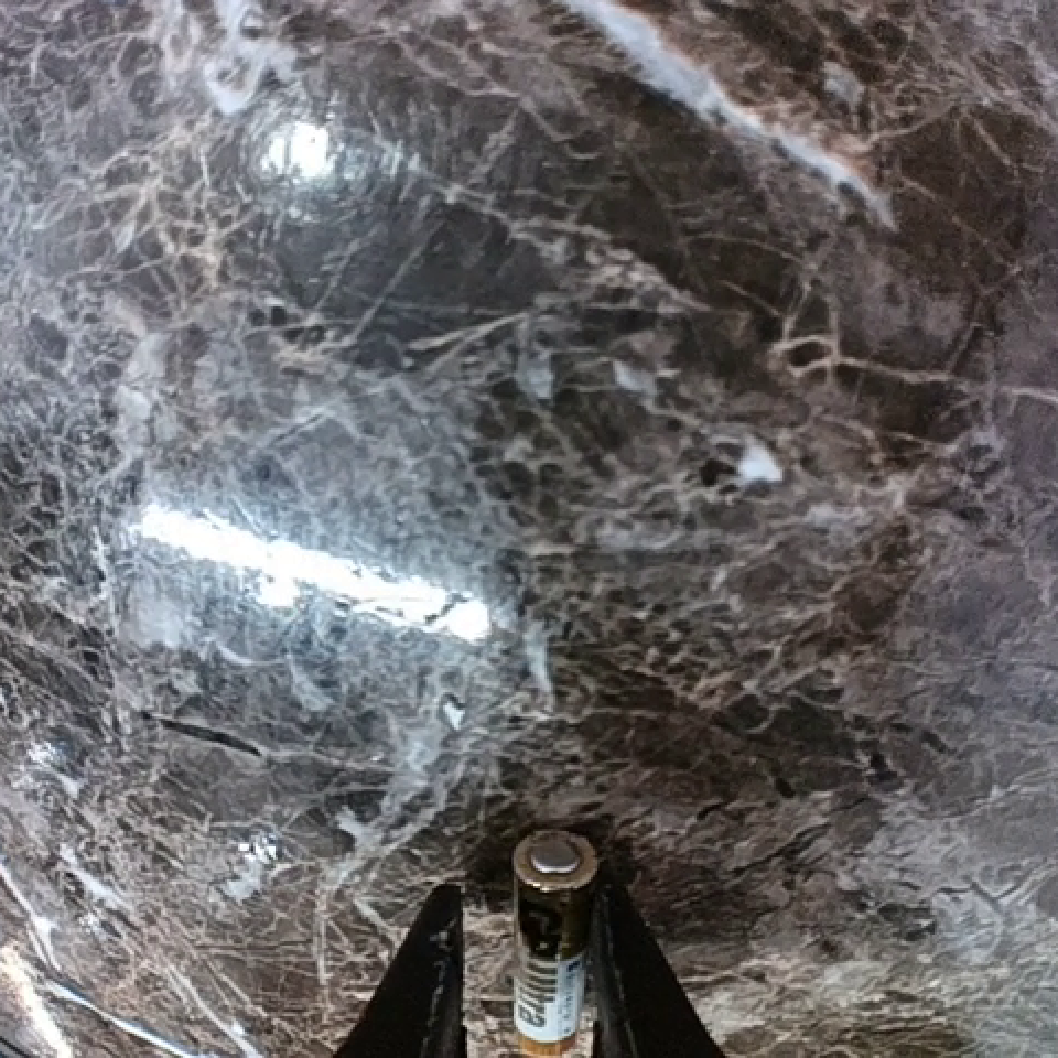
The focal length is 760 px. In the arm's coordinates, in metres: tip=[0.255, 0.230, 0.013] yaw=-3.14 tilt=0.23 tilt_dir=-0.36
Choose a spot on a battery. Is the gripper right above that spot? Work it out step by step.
Battery: pixel (556, 865)
Going straight down, the gripper lands at: (526, 913)
Offset right in the image ≈ 0.004 m
Offset up in the image ≈ 0.012 m
Image right, in the arm's axes = (cos(yaw), sin(yaw)) = (cos(-3.14), sin(-3.14)) = (-1.000, -0.002)
Image up, in the arm's axes = (-sin(yaw), cos(yaw)) = (0.002, -1.000)
Move = offset right × image right + offset up × image up = 0.004 × (-1.000, -0.002) + 0.012 × (0.002, -1.000) = (-0.004, -0.012) m
Goal = tip + move = (0.255, 0.230) + (-0.004, -0.012) = (0.251, 0.218) m
Distance to move = √((-0.004)² + (-0.012)²) = 0.013 m
Lined up (within 0.02 m)? 0.013 < 0.02, so yes
